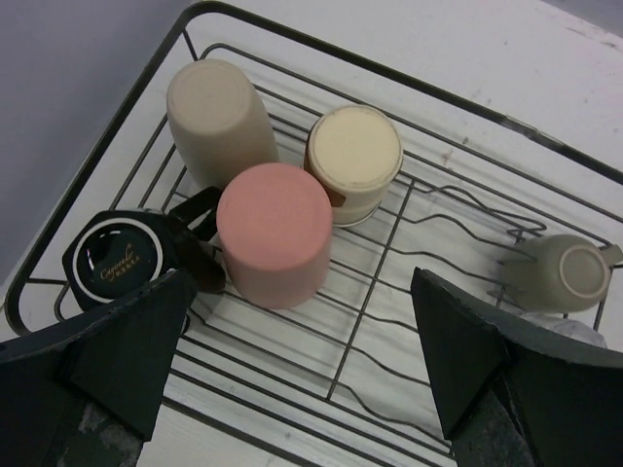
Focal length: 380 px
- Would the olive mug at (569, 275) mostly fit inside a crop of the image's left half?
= no
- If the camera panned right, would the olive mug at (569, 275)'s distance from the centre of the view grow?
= no
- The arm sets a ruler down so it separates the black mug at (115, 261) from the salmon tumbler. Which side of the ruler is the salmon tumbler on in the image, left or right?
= right
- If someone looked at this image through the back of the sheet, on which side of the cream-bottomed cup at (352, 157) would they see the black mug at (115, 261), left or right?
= right
